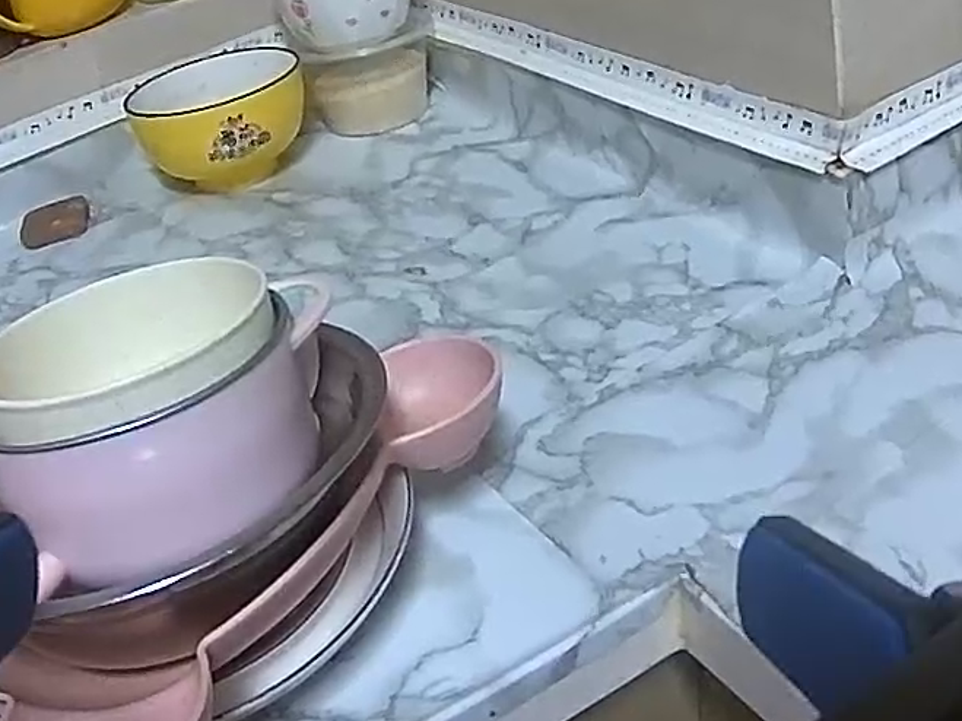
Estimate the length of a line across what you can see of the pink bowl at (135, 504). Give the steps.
Real size: about 10.8 cm
Edge pixels: (1, 504), (317, 423)
Size in pixels = sqrt((317 - 1)^2 + (504 - 423)^2) = 326 px
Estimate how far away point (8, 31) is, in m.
0.782
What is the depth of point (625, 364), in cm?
49.3
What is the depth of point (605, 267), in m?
0.573
